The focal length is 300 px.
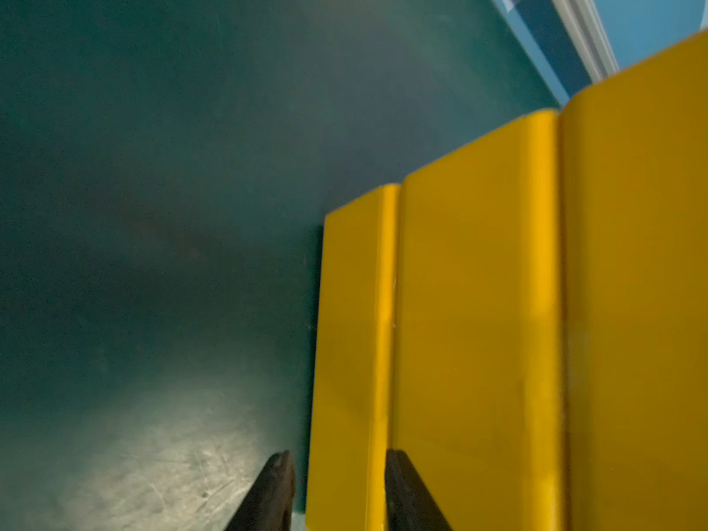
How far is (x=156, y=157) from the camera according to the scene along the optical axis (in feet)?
0.525

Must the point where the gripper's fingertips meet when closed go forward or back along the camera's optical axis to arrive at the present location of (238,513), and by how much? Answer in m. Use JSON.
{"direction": "back", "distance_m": 0.029}

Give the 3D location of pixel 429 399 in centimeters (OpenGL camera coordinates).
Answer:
(3.4, -5.7, -13.4)

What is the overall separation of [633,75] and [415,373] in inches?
5.05

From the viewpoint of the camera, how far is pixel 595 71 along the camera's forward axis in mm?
556

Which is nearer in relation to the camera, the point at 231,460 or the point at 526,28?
the point at 231,460

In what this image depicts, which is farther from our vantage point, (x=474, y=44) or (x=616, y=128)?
(x=474, y=44)

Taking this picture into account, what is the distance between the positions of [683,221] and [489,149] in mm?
65

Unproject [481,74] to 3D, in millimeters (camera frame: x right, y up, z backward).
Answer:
(164, 230, -402)

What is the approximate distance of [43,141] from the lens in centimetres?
13.2

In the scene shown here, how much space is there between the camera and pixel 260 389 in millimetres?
183

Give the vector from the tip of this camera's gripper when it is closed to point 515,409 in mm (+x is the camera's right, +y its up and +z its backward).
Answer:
(62, 6, -14)

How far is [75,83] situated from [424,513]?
21.5cm

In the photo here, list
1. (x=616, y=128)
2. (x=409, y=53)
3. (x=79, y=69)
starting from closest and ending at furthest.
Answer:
(x=616, y=128) → (x=79, y=69) → (x=409, y=53)

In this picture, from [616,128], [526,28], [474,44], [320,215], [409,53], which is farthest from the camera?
[526,28]

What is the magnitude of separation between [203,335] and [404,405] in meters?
0.116

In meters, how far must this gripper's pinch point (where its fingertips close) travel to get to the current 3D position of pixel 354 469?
0.084

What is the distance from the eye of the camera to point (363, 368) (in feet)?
0.541

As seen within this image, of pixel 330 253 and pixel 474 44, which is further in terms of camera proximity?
pixel 474 44

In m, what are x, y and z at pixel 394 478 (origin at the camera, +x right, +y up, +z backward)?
(0.011, -0.053, -0.077)

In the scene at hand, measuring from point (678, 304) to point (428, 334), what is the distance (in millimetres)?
80

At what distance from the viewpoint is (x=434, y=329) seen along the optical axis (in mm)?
138

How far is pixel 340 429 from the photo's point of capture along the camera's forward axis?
6.81 inches

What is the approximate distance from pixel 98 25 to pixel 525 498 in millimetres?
270

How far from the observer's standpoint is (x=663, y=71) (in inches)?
3.77

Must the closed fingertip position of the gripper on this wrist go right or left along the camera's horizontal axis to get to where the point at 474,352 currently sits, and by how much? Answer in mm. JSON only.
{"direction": "right", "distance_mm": 52}

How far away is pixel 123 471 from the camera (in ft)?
0.447
